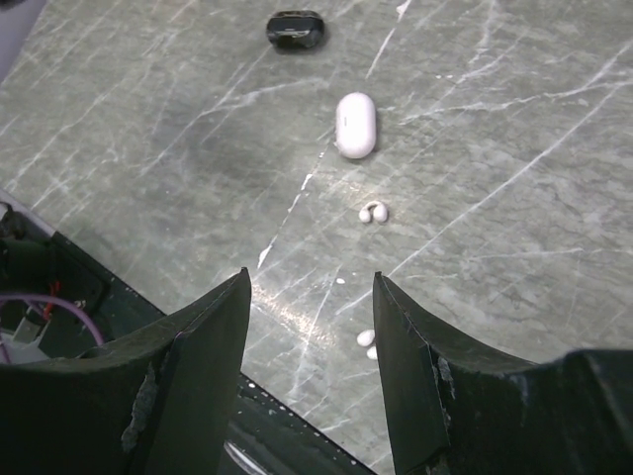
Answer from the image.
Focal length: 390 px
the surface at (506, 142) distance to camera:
363 mm.
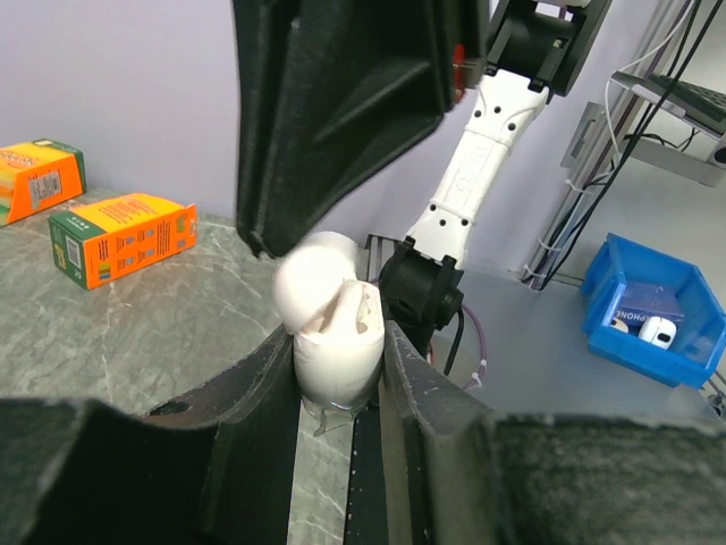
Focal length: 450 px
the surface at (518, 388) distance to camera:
553 mm.
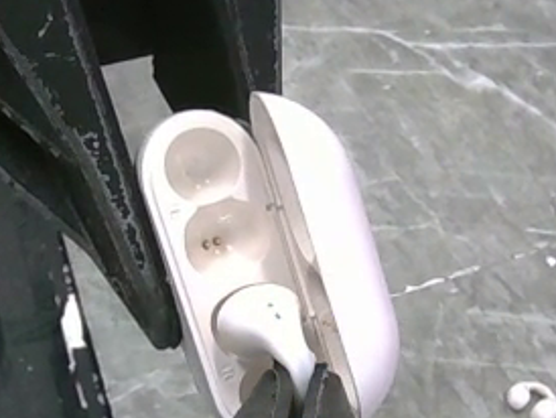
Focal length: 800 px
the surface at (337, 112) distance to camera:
480 mm.
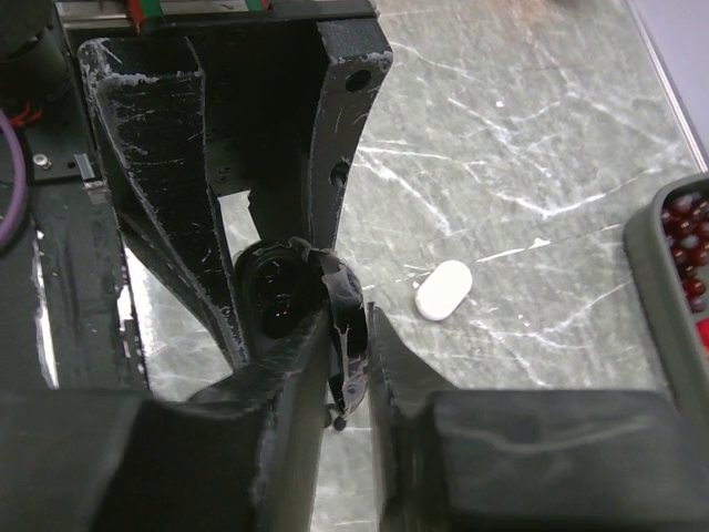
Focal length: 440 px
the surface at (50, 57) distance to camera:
352 mm.
